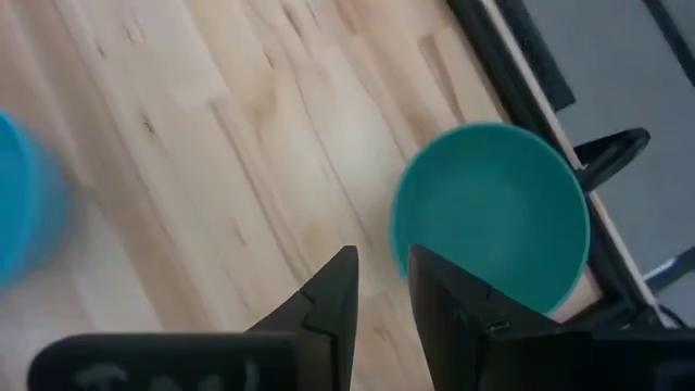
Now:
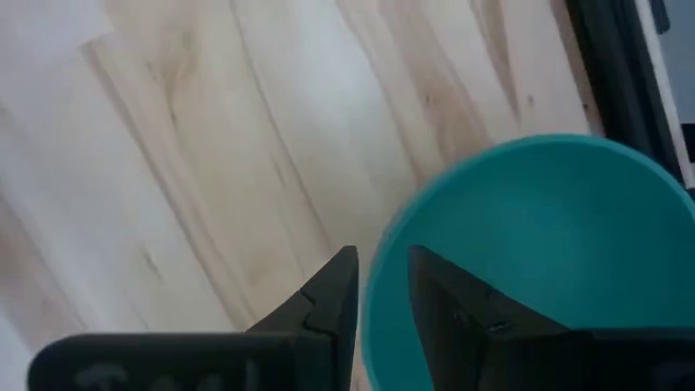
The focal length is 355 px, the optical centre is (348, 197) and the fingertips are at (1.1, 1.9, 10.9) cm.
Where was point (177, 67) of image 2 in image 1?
[263, 113]
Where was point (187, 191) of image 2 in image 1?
[265, 184]
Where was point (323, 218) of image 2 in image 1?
[352, 200]
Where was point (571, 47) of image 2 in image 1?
[487, 85]
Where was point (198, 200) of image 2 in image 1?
[272, 190]
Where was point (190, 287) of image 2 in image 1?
[264, 248]
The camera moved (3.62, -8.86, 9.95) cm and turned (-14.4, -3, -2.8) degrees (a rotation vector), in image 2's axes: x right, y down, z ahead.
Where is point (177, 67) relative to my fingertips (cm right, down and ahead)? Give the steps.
Match in image 1: (263, 113)
Lens distortion: small
Without the rotation = (263, 113) rotated by (14.4, 3, 2.8) degrees = (282, 8)
Disparity in x = 282 - 177 = 105 px
Pixels from centre = 282 - 348 = -66 px
Depth = (focal length · move right - pixels from centre · move ahead) / disparity = (355 · 3.62 - (-66) · 9.95) / 105 = (1285.1 - (-656.7)) / 105 = 1941.8 / 105 = 18.5 cm
Right of the camera ≈ -9.1 cm
Down from the camera ≈ -6.9 cm
Offset = (right, down, depth) - fingertips = (-9.1, -6.9, 18.5) - (1.1, 1.9, 10.9) = (-10.2, -8.8, 7.6) cm
Between the fingers? no
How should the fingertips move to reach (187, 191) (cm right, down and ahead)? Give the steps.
Match in image 1: (265, 184)
Lens distortion: small
Without the rotation = (265, 184) rotated by (14.4, 3, 2.8) degrees = (284, 89)
Disparity in y = 89 - 191 = -102 px
Pixels from centre = 89 - 197 = -108 px
Depth = (focal length · move down - pixels from centre · move ahead) / disparity = (355 · (-8.86) - (-108) · 9.95) / (-102) = (-3145.3 - (-1074.6)) / (-102) = -2070.7 / (-102) = 20.3 cm
Right of the camera ≈ -9.4 cm
Down from the camera ≈ -0.4 cm
Offset = (right, down, depth) - fingertips = (-9.4, -0.4, 20.3) - (1.1, 1.9, 10.9) = (-10.5, -2.3, 9.4) cm
Between the fingers? no
